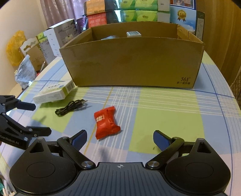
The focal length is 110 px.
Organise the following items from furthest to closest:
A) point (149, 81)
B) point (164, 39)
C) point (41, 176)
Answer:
point (149, 81) → point (164, 39) → point (41, 176)

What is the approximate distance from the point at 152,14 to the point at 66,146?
50.1cm

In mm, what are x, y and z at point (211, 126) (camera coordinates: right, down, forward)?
(198, 49, 178)

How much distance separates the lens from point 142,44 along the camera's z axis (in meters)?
0.193

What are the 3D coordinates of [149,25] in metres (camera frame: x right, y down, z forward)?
(0.105, -0.273, 0.315)

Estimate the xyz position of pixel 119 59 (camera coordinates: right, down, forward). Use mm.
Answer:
(-1, -94, 229)

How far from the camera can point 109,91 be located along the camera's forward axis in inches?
11.29

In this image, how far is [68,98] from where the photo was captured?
0.953 feet

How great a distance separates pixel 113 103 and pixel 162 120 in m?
0.115

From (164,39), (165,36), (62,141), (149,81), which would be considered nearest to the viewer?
(62,141)

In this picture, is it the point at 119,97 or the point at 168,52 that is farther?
the point at 119,97

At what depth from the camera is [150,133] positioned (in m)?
0.197

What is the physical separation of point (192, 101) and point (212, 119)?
0.068 metres

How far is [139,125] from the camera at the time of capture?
0.213 metres

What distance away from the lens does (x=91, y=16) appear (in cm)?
43.0

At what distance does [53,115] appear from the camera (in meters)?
0.256

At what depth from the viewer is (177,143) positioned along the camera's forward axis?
0.077 meters

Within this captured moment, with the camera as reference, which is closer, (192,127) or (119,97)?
(192,127)

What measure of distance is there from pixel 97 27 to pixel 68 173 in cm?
44.7

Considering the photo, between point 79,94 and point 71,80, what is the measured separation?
50 mm

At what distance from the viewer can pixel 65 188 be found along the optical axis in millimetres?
37

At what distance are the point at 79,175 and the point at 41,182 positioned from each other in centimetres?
2.2
